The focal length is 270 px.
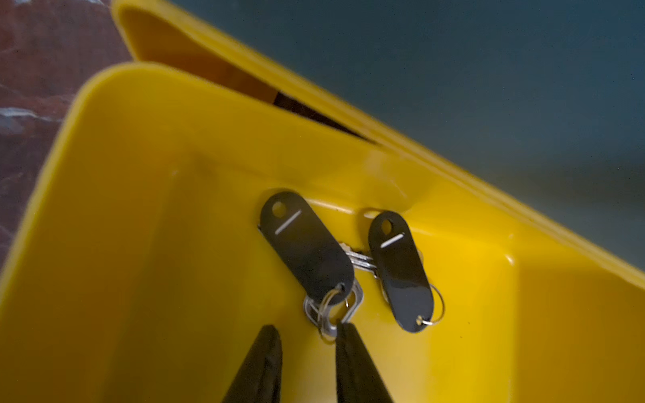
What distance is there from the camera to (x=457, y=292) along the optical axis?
0.140m

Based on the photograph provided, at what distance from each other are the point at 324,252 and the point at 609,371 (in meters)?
0.117

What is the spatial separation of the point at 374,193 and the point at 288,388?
0.078 metres

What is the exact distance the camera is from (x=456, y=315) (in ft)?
0.451

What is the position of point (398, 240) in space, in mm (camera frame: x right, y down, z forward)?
(33, 16, 124)

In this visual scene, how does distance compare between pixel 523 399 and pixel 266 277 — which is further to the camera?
pixel 523 399

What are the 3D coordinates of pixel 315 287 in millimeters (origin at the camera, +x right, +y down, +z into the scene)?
(-3, 32, 110)

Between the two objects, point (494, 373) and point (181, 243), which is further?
point (494, 373)

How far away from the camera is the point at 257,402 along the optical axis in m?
0.065

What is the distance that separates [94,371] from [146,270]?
0.030 meters

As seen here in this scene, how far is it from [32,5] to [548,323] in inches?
10.17

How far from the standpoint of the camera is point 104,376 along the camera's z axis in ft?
0.286

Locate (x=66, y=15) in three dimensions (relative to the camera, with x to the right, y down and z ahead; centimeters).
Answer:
(-10.4, -7.1, 10.0)

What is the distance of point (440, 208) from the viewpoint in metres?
0.117

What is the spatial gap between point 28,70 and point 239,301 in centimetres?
11.5

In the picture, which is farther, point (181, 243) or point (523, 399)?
point (523, 399)

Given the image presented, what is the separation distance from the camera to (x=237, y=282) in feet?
0.345

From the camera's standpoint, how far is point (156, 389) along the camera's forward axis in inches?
3.64

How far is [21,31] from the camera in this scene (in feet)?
0.308

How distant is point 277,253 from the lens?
0.109 m

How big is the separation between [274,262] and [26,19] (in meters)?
0.132
